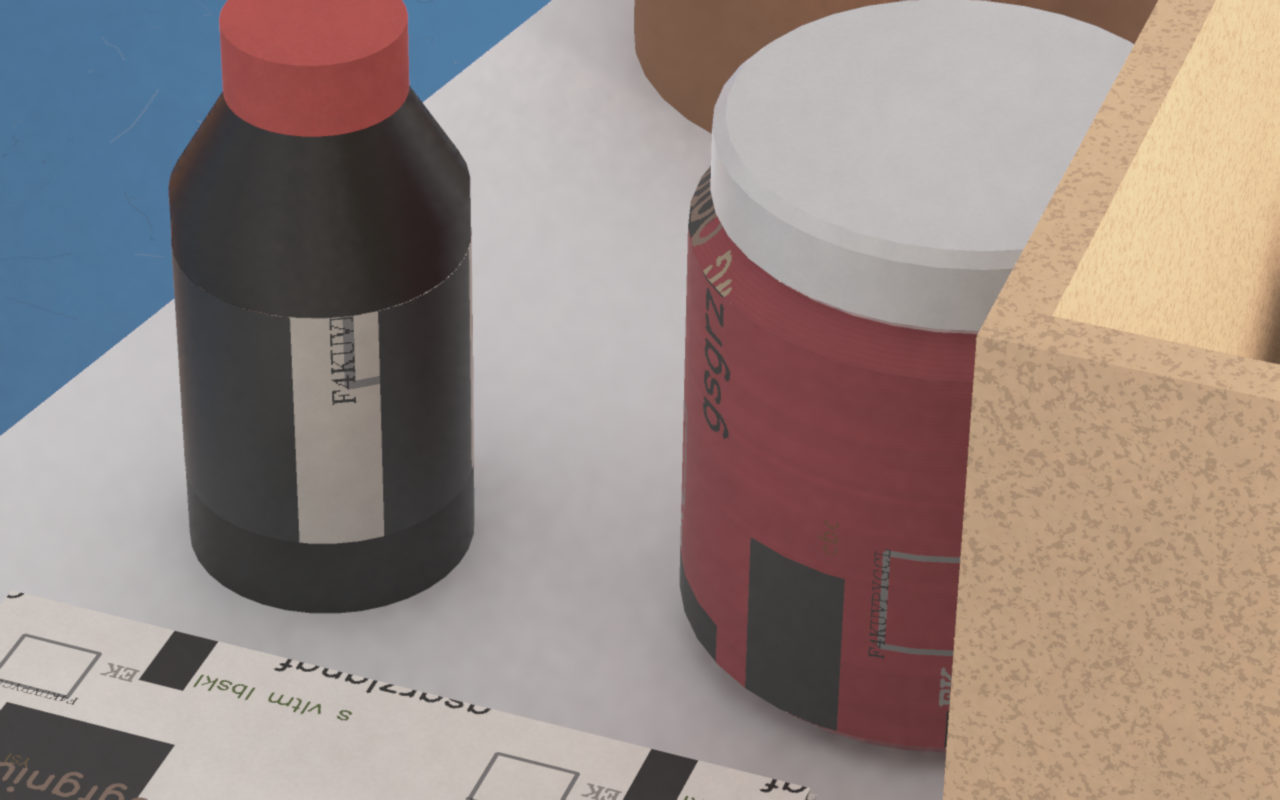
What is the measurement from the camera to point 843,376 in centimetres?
63.2

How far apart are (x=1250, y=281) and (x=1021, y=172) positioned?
13.6 cm

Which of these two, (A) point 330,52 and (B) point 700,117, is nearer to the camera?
(A) point 330,52

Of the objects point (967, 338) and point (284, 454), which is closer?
point (967, 338)

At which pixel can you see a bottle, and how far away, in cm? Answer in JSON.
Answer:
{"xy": [324, 315], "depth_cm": 66.9}

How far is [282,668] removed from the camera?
0.658 meters

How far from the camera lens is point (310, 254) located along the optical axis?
26.10 inches

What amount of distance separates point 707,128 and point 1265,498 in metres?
0.452

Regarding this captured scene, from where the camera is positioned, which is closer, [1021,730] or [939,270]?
[1021,730]

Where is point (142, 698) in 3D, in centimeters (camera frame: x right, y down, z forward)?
(-7.8, 4.7, 65.1)

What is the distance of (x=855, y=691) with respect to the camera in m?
0.665

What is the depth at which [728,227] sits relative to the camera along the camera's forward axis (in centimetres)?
64.5

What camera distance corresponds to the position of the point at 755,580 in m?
0.666

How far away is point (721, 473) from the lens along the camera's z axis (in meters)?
0.663

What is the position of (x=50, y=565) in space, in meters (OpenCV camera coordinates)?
(-0.101, 0.028, 0.714)

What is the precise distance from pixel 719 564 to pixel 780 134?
0.074 metres

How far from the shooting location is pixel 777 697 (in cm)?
67.5
